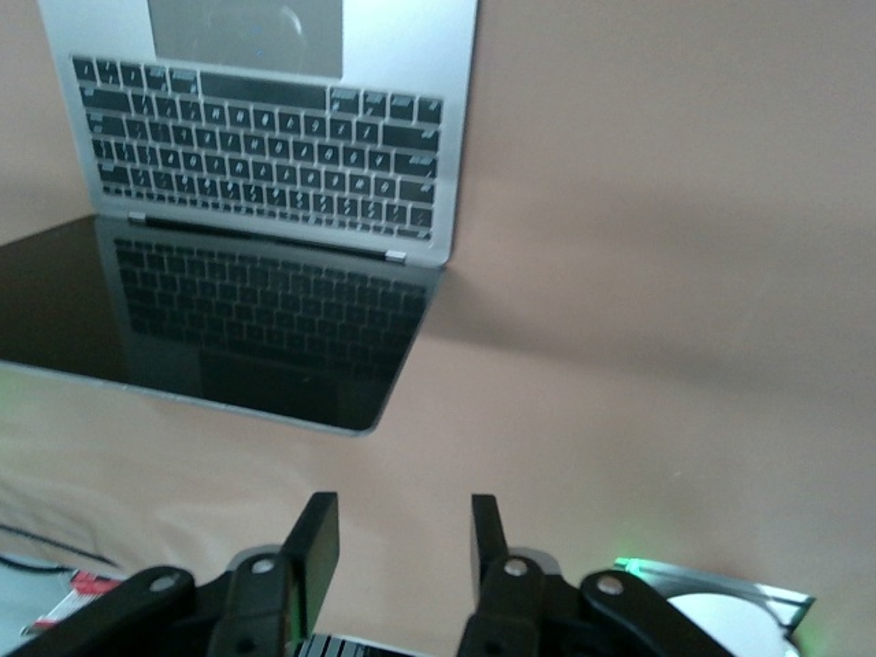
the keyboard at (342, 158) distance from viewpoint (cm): 38.3
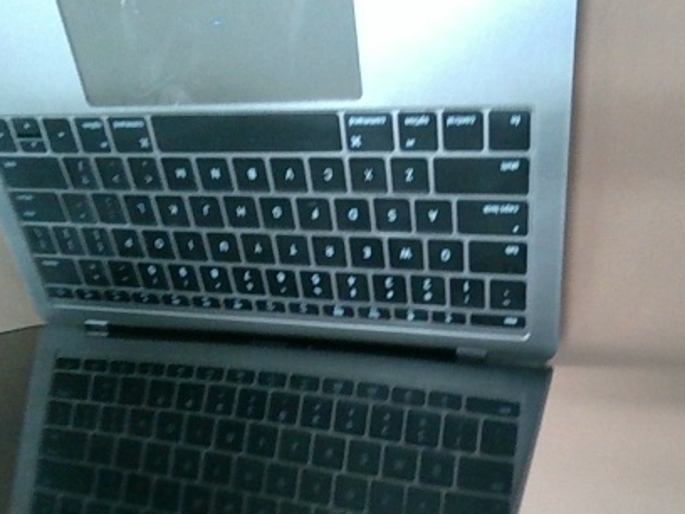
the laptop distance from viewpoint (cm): 28.8
